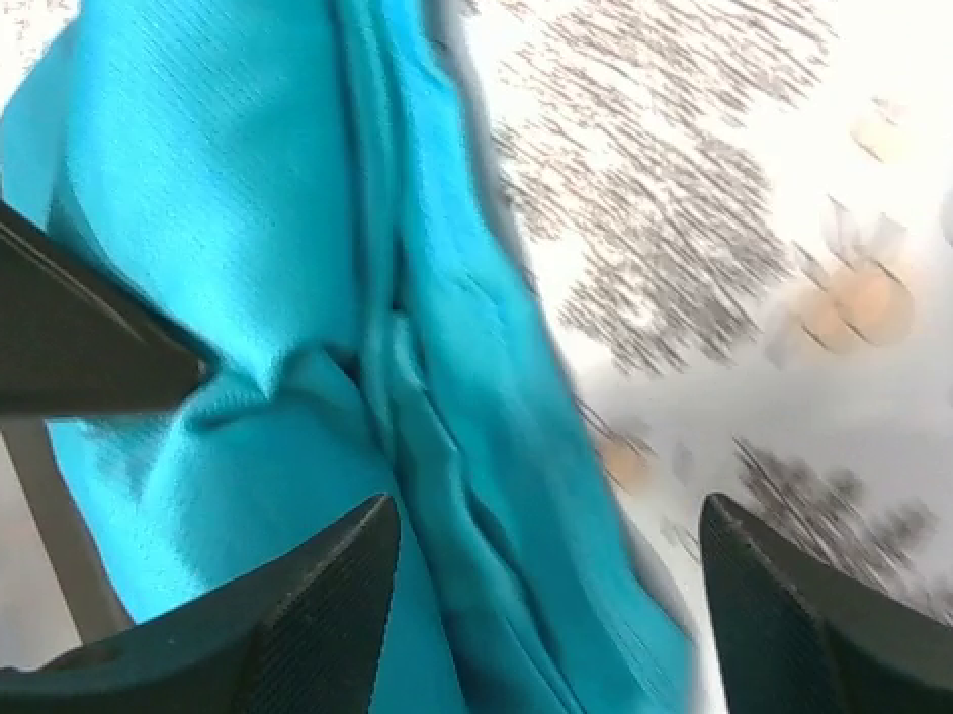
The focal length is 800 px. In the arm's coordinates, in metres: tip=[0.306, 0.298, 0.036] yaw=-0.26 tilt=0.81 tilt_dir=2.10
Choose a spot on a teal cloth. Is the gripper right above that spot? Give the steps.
Teal cloth: at (237, 134)
Where the gripper would land: (608, 474)
Offset right in the picture ≈ -0.055 m
Offset up in the picture ≈ 0.067 m
Picture right, in the arm's axes = (cos(yaw), sin(yaw)) = (cos(-0.26), sin(-0.26)) = (0.966, -0.257)
Picture up, in the arm's axes = (-sin(yaw), cos(yaw)) = (0.257, 0.966)
Move = offset right × picture right + offset up × picture up = -0.055 × (0.966, -0.257) + 0.067 × (0.257, 0.966) = (-0.036, 0.079) m
New position = tip + move = (0.306, 0.298) + (-0.036, 0.079) = (0.270, 0.377) m
Distance to move = √((-0.036)² + 0.079²) = 0.087 m
Lined up (within 0.02 m)? 0.087 ≥ 0.02, so no
